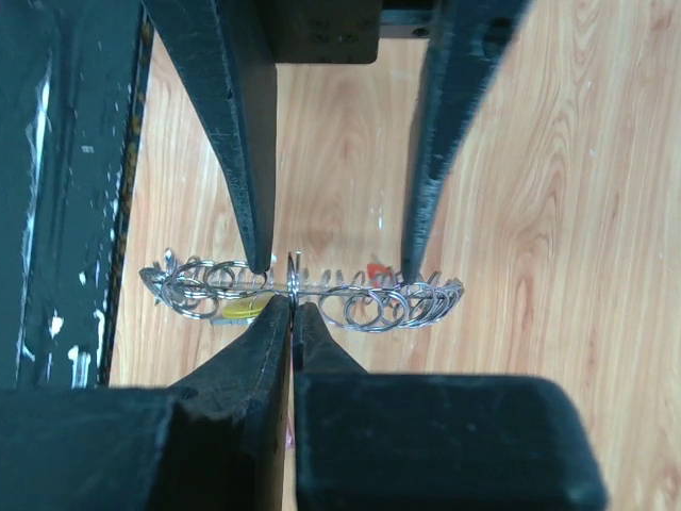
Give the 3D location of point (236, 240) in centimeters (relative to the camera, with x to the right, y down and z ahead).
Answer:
(-8.9, -1.3, 38.3)

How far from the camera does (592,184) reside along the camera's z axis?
17.73 inches

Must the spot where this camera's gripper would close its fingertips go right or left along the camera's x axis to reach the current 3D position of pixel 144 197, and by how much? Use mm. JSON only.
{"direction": "left", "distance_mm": 147}

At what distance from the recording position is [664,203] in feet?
1.534

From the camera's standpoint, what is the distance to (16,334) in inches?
13.69

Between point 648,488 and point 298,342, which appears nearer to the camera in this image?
point 298,342

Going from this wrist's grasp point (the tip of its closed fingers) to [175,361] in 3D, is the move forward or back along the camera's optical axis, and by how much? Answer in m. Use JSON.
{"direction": "forward", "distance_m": 0.229}

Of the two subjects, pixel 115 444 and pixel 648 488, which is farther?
pixel 648 488

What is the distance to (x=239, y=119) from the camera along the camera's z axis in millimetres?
122

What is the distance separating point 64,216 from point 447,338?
347mm

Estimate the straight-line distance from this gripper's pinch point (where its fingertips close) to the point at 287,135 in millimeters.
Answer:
270

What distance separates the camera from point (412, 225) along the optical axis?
0.140 meters

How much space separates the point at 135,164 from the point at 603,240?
0.437 meters

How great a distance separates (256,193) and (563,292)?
39.5 cm

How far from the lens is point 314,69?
391mm

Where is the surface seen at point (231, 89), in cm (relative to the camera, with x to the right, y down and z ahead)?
(-2.8, -4.3, 11.6)

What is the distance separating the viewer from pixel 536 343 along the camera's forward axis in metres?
0.446

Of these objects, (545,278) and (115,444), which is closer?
(115,444)

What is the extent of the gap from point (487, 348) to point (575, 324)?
0.093m

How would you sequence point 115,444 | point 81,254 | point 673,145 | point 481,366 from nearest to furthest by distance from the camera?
1. point 115,444
2. point 81,254
3. point 481,366
4. point 673,145

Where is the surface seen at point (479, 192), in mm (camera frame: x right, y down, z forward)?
(126, -58, 427)

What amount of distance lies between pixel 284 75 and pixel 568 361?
37.7 cm

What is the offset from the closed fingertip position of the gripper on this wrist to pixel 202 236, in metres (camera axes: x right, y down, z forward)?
(-0.101, -0.033, 0.229)

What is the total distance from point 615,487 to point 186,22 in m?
0.559

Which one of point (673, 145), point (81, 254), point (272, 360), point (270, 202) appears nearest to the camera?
point (272, 360)

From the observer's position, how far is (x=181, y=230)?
374 millimetres

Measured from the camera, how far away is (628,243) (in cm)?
46.1
